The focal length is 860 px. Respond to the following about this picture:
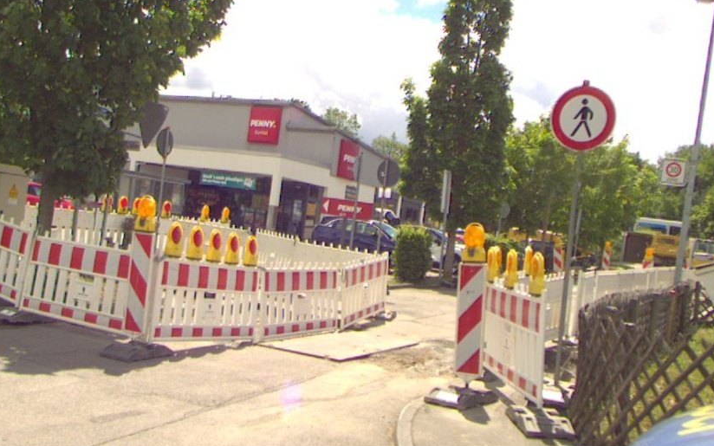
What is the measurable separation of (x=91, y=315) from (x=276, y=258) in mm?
7683

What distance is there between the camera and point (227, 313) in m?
14.3

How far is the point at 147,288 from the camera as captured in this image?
8844mm

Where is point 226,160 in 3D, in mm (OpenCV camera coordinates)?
(-6749, -3064, 43479)

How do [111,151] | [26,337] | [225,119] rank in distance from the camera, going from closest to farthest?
[26,337]
[111,151]
[225,119]

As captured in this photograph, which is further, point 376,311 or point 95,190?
point 376,311

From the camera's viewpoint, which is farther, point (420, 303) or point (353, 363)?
point (420, 303)

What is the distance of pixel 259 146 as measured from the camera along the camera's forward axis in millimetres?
48918

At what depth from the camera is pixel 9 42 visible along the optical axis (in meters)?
10.3

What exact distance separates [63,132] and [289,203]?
132 ft

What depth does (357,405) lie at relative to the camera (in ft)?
25.7

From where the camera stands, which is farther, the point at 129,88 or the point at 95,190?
the point at 95,190

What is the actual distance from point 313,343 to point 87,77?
5.01m

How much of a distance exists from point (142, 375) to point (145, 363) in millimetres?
512

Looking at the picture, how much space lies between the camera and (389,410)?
306 inches

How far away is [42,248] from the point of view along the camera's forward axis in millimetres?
10142

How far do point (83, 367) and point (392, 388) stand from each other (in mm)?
3150

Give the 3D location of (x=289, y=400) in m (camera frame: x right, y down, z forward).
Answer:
(-0.62, 1.56, 7.70)

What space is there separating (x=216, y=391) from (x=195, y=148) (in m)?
37.5

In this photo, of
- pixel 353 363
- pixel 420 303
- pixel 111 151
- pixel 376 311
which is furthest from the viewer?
pixel 420 303

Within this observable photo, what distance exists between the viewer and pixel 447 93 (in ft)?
85.9

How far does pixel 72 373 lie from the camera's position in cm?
773

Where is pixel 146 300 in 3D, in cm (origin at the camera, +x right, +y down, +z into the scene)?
(-222, 78, 884)
